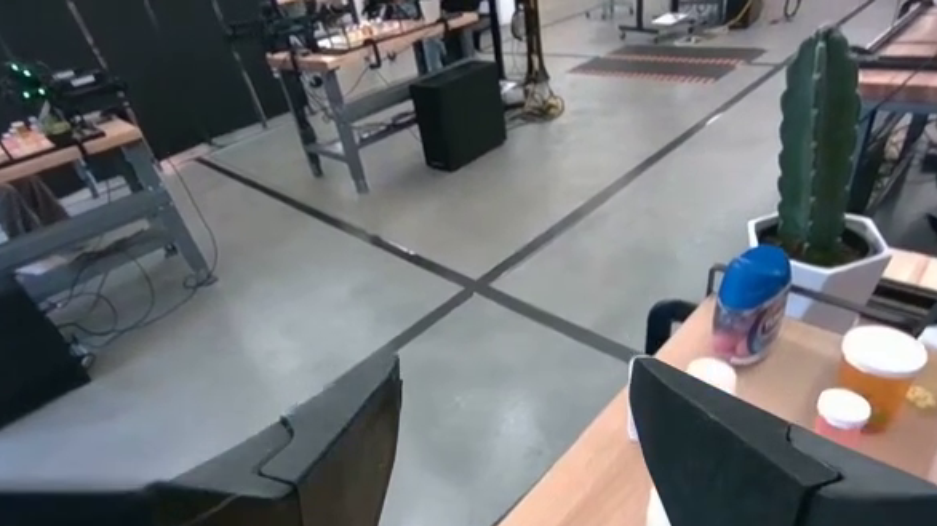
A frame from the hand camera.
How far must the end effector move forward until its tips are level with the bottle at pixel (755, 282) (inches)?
approximately 10.7 inches
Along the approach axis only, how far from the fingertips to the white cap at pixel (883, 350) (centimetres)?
approximately 21.1 centimetres
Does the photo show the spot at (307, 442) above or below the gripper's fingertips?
below
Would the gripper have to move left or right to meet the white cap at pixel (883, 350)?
right
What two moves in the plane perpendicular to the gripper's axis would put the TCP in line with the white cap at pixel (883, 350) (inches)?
right 10.1 inches / down 3.8 inches
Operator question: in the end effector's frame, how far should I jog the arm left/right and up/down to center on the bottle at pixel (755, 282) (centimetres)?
right 19.7 centimetres / down 7.0 centimetres
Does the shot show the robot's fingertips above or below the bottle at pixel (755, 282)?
below
